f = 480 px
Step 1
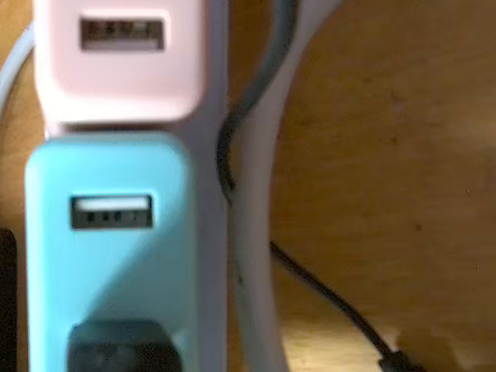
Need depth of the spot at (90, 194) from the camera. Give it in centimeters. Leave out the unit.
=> 6.8
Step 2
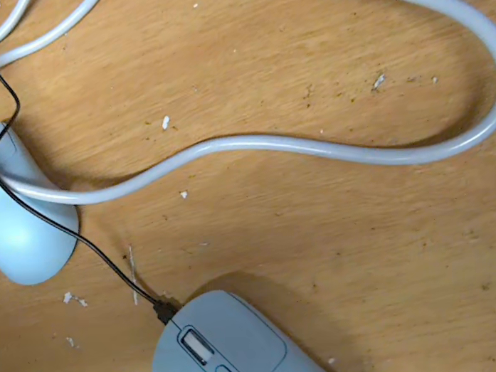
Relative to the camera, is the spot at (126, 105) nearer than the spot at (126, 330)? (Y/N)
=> N
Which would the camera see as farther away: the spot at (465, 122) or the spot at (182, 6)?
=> spot at (182, 6)
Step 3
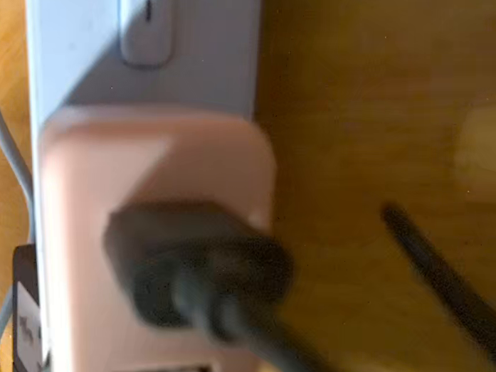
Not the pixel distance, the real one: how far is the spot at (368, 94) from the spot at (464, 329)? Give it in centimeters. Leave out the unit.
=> 4.1
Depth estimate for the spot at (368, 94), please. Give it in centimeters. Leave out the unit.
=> 10.1
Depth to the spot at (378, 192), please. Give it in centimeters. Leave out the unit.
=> 10.0
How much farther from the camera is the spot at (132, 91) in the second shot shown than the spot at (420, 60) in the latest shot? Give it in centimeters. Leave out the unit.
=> 20.5
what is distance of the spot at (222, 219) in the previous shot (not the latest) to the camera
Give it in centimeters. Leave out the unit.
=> 26.2
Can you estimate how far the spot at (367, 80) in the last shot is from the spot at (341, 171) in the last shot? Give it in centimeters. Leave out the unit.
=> 1.6
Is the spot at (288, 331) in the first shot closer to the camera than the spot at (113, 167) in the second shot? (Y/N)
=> Y
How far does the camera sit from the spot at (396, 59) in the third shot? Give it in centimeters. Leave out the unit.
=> 9.8
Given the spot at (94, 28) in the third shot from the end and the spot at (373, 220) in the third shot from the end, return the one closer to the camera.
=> spot at (94, 28) in the third shot from the end
